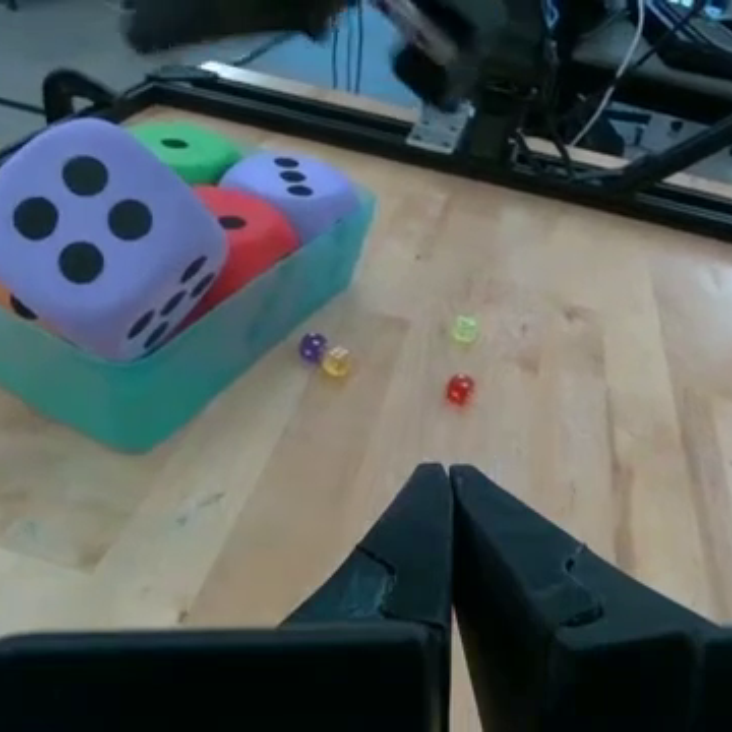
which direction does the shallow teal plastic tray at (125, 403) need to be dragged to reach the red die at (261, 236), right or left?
right
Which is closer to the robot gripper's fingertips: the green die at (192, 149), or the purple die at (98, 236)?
purple die
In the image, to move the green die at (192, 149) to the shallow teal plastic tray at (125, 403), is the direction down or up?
down
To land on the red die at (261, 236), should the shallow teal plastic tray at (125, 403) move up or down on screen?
up
